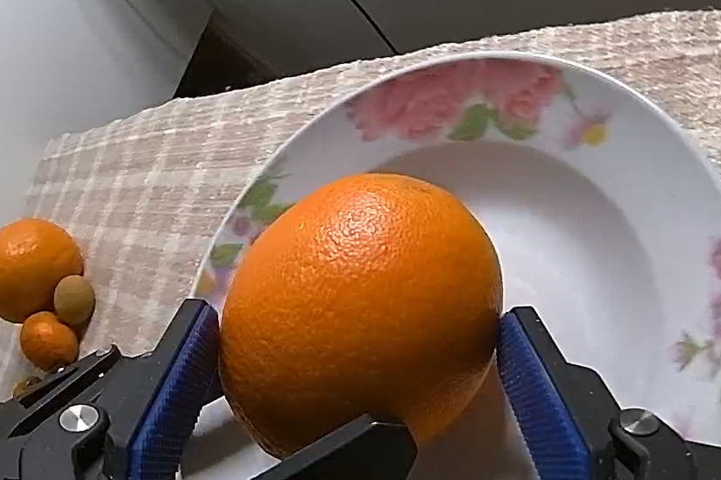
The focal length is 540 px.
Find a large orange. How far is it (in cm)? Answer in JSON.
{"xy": [365, 300], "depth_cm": 10.1}
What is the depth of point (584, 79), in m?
0.13
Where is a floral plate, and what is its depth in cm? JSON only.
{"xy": [613, 225], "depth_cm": 12.9}
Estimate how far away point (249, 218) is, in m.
0.20
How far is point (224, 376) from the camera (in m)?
0.12
